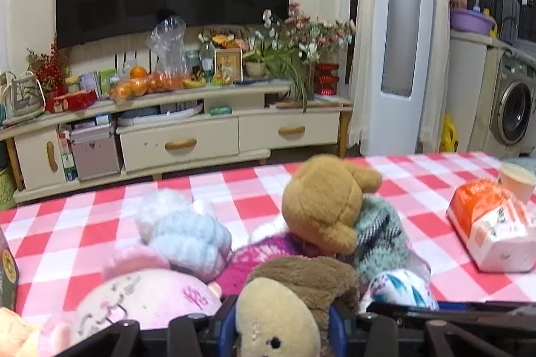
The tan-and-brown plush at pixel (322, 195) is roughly 0.057 m across.
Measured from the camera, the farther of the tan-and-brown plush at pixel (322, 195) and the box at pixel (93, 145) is the box.
